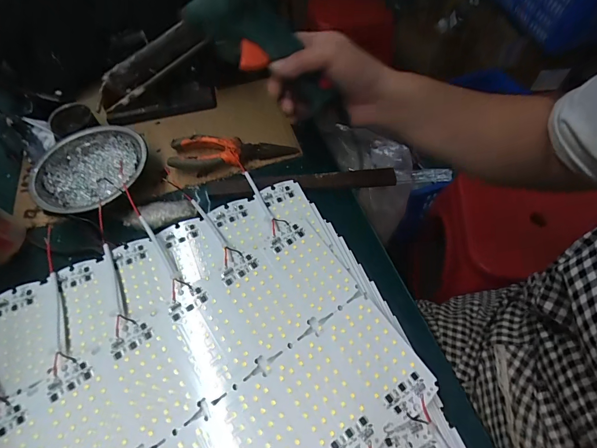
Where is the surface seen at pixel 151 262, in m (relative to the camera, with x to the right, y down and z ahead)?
(-0.133, 0.035, 0.310)

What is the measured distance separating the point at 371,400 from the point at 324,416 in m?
0.036

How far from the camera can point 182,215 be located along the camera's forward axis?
365 millimetres

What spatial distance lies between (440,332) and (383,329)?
0.510ft

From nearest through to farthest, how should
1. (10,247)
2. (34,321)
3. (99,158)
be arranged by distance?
1. (34,321)
2. (10,247)
3. (99,158)

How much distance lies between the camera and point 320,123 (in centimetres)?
38.3

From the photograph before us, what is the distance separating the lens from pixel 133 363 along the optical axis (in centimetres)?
26.3

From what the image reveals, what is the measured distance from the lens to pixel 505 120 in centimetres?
37.6

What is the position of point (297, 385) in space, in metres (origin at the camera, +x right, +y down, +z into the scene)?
(-0.001, 0.121, 0.256)

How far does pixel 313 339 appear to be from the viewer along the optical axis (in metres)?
0.270

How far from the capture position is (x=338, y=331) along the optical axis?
10.67 inches

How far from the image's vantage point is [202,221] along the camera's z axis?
1.078 ft

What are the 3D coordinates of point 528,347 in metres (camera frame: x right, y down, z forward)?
(0.228, 0.123, 0.340)

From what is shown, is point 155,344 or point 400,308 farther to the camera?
point 400,308

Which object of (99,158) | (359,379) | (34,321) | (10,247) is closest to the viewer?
(359,379)

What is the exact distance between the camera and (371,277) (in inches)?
12.58

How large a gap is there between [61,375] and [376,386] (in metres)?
0.238

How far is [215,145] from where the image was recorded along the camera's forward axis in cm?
43.0

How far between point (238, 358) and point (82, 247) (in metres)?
0.229

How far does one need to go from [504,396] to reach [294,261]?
9.43 inches

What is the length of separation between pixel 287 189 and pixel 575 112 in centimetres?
26.6

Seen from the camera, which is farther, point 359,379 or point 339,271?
point 339,271
